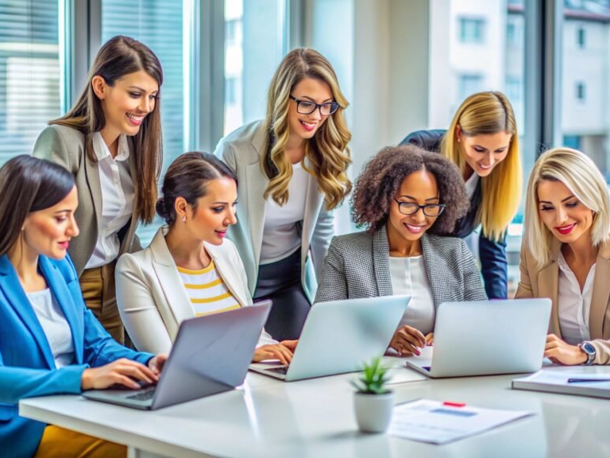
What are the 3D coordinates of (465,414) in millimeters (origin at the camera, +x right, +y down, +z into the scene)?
(331, 383, 1851)

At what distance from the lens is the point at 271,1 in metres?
4.36

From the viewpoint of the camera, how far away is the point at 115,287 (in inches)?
103

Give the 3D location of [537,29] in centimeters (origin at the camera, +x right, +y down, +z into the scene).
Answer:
(116, -99, 446)

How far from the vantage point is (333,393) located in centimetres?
204

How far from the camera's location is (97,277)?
9.11ft

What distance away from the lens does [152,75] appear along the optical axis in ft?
8.81

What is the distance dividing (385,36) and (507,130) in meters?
1.45

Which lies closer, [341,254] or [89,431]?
[89,431]

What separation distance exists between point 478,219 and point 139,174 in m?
1.31

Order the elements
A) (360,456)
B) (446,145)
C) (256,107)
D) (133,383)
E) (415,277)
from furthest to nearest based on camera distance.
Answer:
(256,107) > (446,145) > (415,277) > (133,383) > (360,456)

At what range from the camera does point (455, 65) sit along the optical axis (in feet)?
16.6

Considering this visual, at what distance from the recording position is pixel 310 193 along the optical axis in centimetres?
308

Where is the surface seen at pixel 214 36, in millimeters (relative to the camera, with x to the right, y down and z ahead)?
(-409, -867, 4030)

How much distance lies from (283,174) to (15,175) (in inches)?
42.1

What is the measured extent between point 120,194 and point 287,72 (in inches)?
26.7

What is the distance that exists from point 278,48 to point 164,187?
1935mm

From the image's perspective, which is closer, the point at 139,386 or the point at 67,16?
the point at 139,386

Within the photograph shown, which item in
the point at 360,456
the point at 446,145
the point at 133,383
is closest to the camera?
the point at 360,456

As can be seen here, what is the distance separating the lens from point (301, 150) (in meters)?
3.08

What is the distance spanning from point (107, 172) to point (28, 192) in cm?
66

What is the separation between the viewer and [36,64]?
11.2 feet

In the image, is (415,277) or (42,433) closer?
(42,433)
